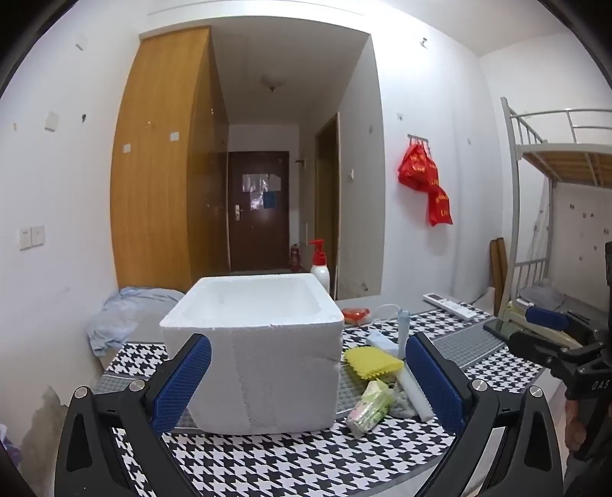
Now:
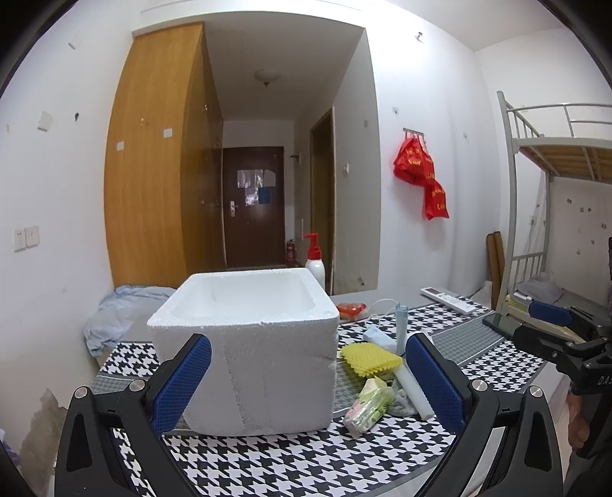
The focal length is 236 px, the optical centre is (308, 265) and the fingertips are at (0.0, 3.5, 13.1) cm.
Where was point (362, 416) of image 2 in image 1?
[364, 417]
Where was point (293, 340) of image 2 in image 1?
[299, 342]
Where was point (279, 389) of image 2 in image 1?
[284, 389]
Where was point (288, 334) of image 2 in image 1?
[295, 336]
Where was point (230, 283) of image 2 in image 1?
[238, 287]
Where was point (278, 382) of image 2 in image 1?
[284, 383]
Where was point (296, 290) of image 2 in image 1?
[302, 295]
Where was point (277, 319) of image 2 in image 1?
[285, 322]
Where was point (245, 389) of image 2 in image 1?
[252, 389]
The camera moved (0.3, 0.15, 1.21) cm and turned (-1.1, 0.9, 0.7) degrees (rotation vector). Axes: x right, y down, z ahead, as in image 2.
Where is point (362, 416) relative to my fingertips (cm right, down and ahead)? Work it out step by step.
Same point in image 1: (364, 417)
Lens distortion: too large to triangulate
Estimated depth ≈ 22.7 cm
Right of the camera ≈ 6.2 cm
Down from the camera ≈ 17.4 cm
From the fingertips = (right, down, depth) − fingertips = (6.2, 17.4, 22.7) − (0.0, 3.5, 13.1) = (6.2, 13.9, 9.6) cm
Would the fingertips close on that exact spot? no
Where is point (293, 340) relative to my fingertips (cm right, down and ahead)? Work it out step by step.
Same point in image 1: (299, 342)
Lens distortion: small
With the camera's turn undone = (299, 342) rotated by (1.1, -0.9, -0.7) degrees = (296, 337)
Disparity in x = 296 − 293 = 3 px, too small to triangulate
Estimated depth ≈ 19.7 cm
Right of the camera = (x − centre x) × depth / focal length = (293 − 308) × 19.7 / 236 = -1.3 cm
Down from the camera = (y − centre y) × depth / focal length = (340 − 265) × 19.7 / 236 = 6.3 cm
From the fingertips = (right, down, depth) − fingertips = (-1.3, 6.3, 19.7) − (0.0, 3.5, 13.1) = (-1.3, 2.8, 6.6) cm
Would the fingertips close on that exact spot? no
